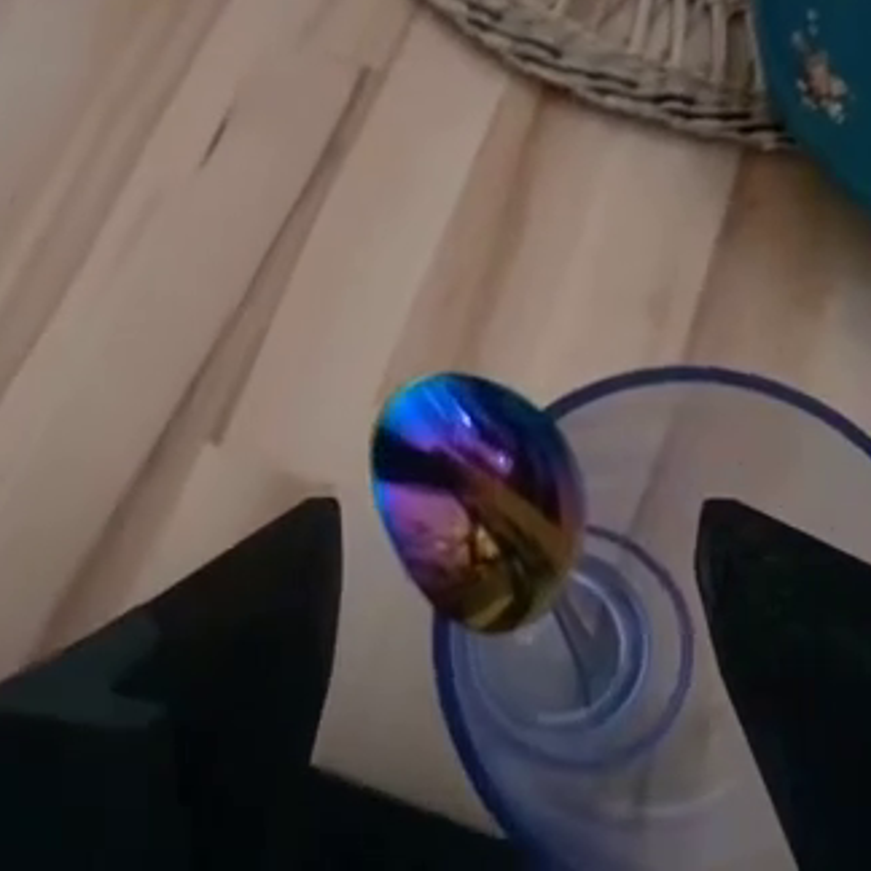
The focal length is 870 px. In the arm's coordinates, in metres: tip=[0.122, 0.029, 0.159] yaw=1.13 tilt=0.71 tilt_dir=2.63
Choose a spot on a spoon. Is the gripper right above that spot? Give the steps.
Spoon: at (463, 522)
Where the gripper would land: (519, 568)
Gap right in the image ≈ -0.008 m
Gap up in the image ≈ 0.006 m
Image right, in the arm's axes = (cos(yaw), sin(yaw)) = (cos(1.13), sin(1.13)) = (0.427, 0.904)
Image up, in the arm's axes = (-sin(yaw), cos(yaw)) = (-0.904, 0.427)
Move = gap right × image right + gap up × image up = -0.008 × (0.427, 0.904) + 0.006 × (-0.904, 0.427) = (-0.009, -0.005) m
Target = tip + move = (0.122, 0.029) + (-0.009, -0.005) = (0.113, 0.024) m
Length of the move = √((-0.009)² + (-0.005)²) = 0.010 m
Lined up (within 0.02 m)? 0.010 < 0.02, so yes
